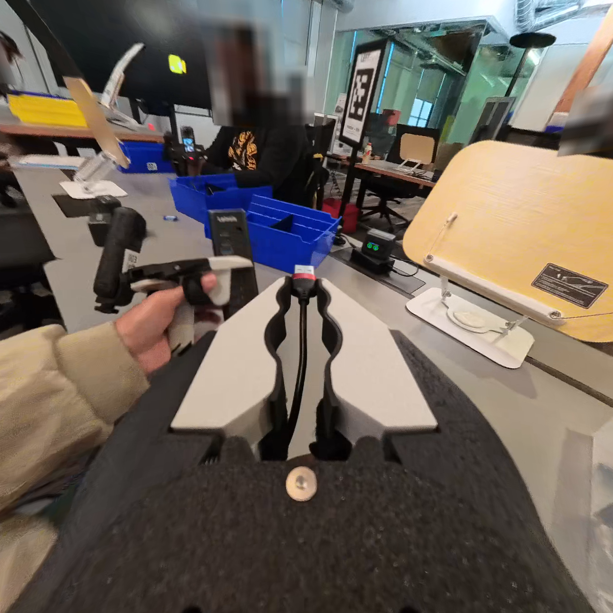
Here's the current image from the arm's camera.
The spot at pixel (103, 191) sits 96.1 cm from the camera.
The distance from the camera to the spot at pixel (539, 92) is 418.9 cm.
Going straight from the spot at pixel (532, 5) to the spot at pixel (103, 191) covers 584.4 cm.
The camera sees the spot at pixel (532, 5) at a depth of 348.1 cm.
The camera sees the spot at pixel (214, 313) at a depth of 34.2 cm.
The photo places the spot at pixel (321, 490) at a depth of 4.9 cm.
